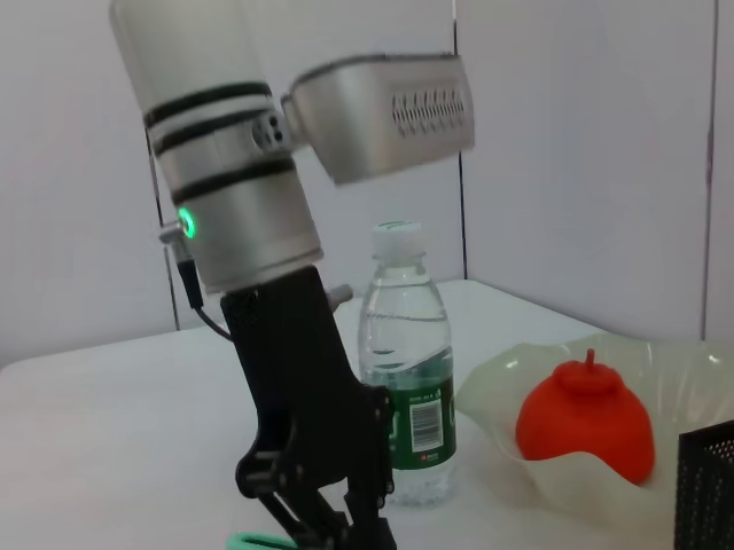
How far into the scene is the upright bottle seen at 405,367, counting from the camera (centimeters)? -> 41.6
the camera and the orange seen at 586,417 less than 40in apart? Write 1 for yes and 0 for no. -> 1
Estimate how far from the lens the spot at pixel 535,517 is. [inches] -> 16.6
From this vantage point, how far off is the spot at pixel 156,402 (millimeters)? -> 633
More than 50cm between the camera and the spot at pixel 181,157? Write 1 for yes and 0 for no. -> 0
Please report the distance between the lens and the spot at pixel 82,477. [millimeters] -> 509
